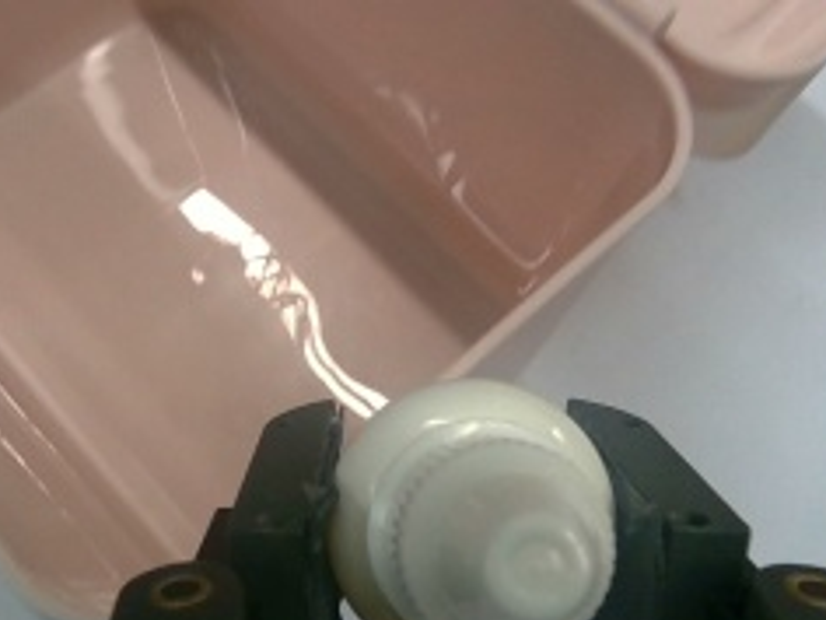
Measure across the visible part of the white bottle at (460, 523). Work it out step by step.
Real span: about 2.9 cm
Edge pixels: (334, 523), (610, 523)
Apparent span = 610 - 334 = 276 px
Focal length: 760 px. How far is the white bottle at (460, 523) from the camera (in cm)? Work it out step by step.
Depth = focal length * real span / apparent span = 760 * 2.9 / 276 = 8.0 cm
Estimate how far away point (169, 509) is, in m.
0.252
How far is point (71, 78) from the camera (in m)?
0.292
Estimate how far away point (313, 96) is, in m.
0.286
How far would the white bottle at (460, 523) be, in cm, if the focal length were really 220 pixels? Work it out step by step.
Depth = focal length * real span / apparent span = 220 * 2.9 / 276 = 2.3 cm
